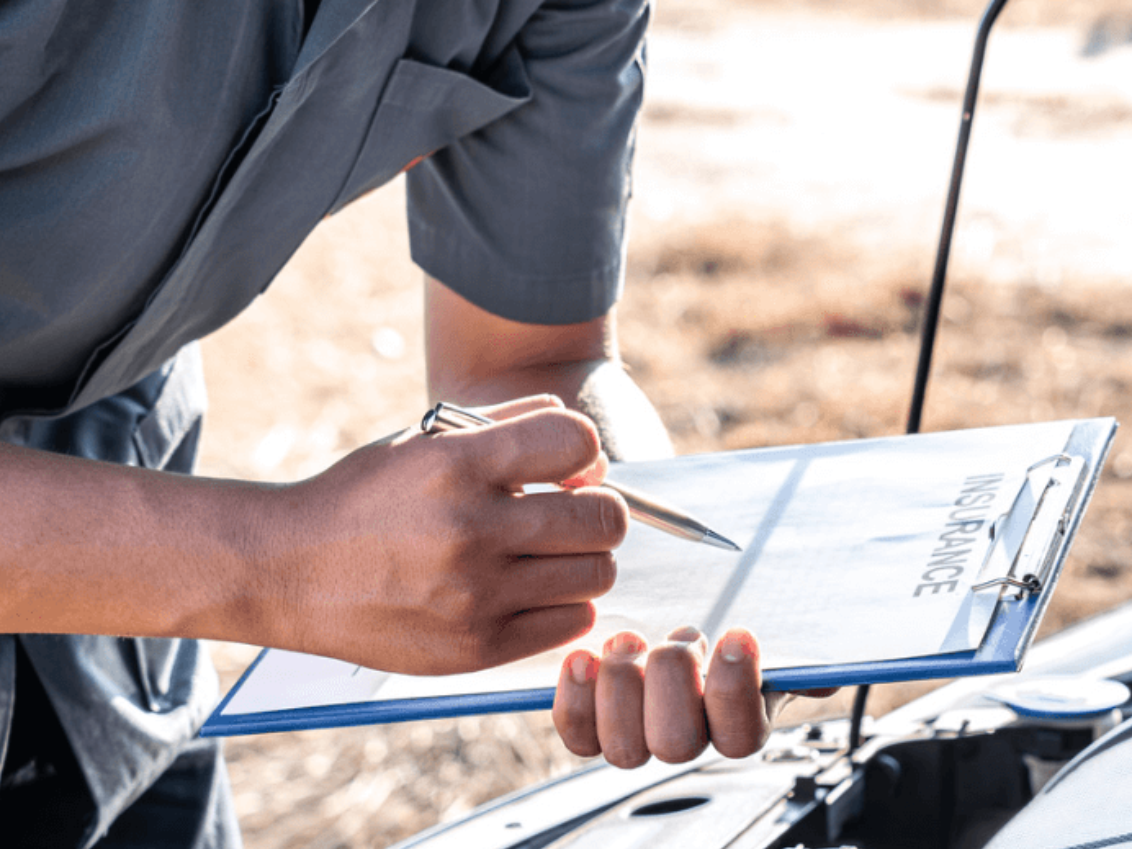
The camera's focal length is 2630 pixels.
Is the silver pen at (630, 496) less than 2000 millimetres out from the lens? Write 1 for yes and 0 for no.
1
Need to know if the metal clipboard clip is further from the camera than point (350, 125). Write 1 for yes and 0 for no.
0
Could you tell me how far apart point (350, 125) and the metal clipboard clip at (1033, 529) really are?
About 389 millimetres.
